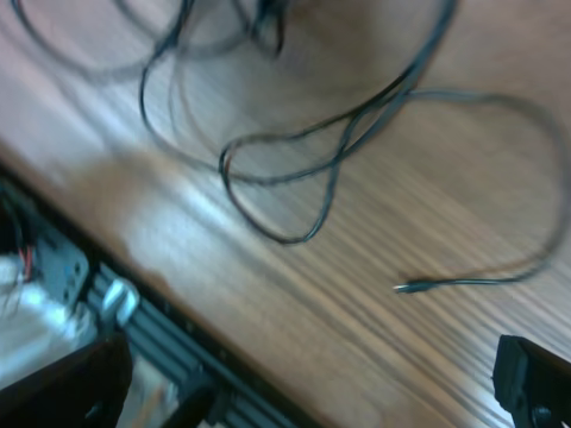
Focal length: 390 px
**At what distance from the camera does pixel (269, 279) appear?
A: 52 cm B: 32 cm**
B

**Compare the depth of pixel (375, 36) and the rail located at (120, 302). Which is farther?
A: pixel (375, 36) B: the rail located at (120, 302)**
B

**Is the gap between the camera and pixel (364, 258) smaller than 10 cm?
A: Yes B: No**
B

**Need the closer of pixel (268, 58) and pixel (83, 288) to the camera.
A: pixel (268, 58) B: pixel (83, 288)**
A

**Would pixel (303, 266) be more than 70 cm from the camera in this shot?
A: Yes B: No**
B

